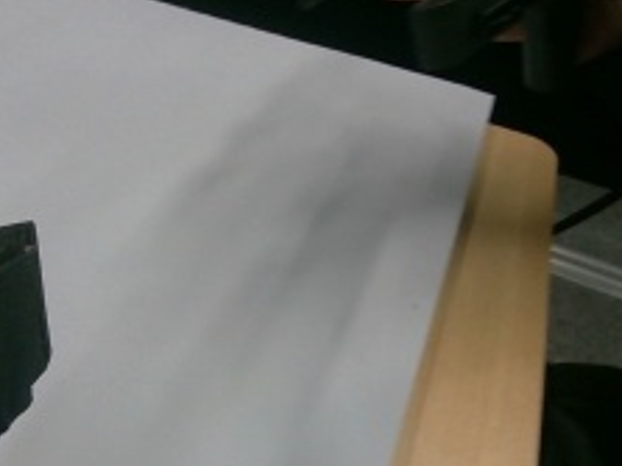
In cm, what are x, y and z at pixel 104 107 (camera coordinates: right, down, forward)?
(-13.9, -8.5, 40.1)

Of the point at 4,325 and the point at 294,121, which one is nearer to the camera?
the point at 4,325

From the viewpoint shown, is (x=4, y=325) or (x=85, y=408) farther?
(x=85, y=408)

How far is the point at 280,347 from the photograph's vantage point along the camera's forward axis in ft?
0.917

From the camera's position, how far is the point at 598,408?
0.294 m

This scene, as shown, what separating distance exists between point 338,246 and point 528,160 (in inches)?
8.10

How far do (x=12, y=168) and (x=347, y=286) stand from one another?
0.668ft

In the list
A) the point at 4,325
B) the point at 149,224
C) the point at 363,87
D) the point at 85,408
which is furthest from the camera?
the point at 363,87

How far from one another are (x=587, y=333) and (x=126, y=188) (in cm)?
107.6

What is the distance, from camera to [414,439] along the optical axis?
0.276m

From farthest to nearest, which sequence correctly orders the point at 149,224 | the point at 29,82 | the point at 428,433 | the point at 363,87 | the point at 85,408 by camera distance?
the point at 363,87
the point at 29,82
the point at 149,224
the point at 428,433
the point at 85,408

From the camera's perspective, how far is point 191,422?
245 mm

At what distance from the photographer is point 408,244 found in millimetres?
346

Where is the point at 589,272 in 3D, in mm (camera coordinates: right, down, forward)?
(578, 81, 1283)

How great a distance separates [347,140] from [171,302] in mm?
181

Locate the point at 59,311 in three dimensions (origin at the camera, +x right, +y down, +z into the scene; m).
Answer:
(-0.116, 0.036, 0.275)

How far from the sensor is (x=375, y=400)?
267 mm

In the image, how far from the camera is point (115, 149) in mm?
369

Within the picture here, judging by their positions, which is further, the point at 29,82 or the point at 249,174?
the point at 29,82

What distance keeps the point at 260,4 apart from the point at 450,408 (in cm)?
53.5

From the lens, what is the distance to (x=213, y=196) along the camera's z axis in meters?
0.351

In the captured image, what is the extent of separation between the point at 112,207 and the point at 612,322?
114.9 cm

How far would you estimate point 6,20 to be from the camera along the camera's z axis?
47.0 centimetres
